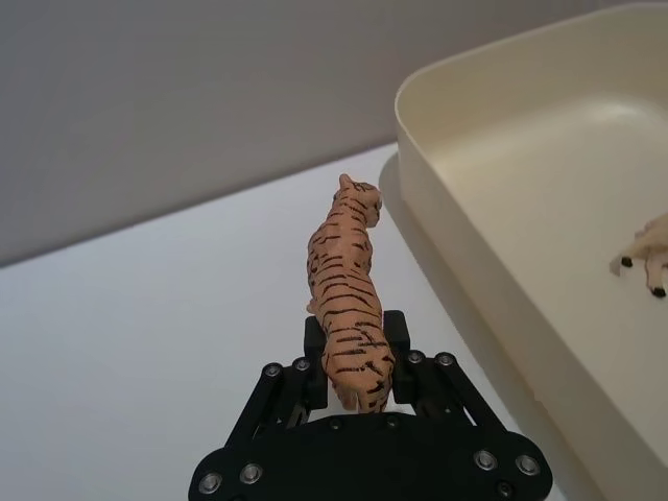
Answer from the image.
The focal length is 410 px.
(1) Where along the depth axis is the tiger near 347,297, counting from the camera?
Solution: ~159 millimetres
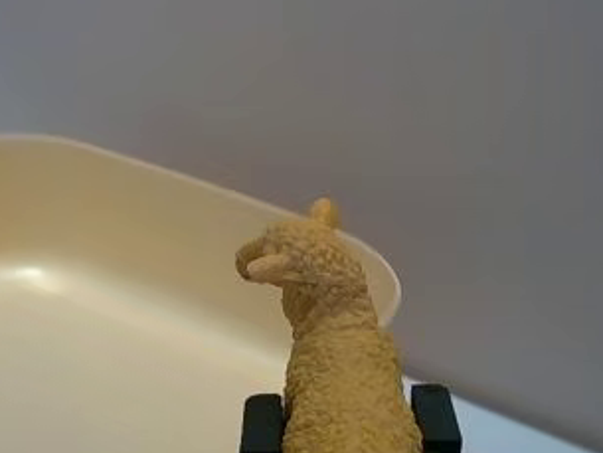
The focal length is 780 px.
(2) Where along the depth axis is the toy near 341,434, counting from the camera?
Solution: ~152 millimetres
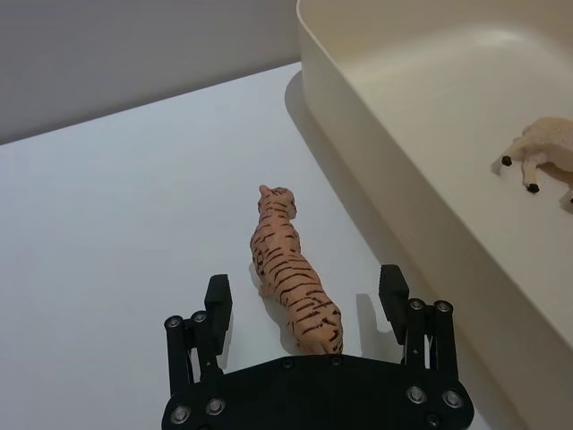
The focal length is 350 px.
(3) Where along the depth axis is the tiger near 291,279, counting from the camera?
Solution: ~172 millimetres
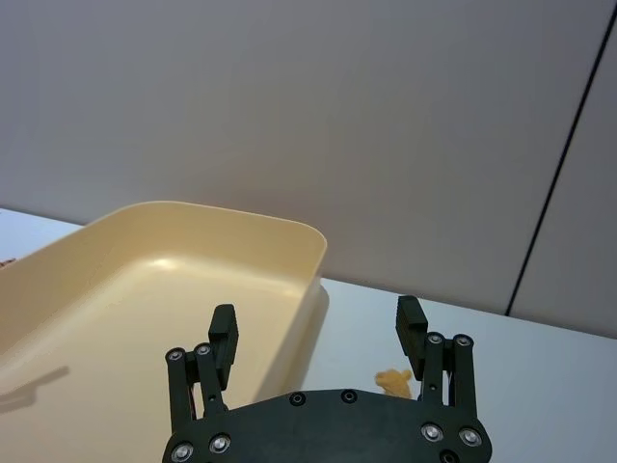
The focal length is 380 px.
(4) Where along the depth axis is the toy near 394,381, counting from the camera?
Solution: ~262 millimetres
